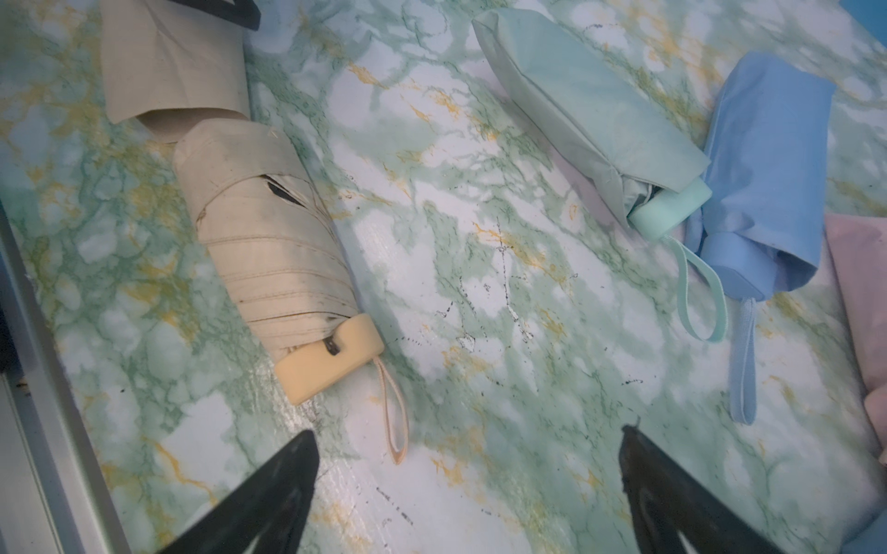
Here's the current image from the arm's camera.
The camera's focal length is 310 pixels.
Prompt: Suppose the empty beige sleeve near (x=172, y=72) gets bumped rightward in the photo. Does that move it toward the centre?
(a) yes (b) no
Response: (a)

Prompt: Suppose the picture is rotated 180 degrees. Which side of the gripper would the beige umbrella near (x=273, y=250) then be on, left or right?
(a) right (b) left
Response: (a)

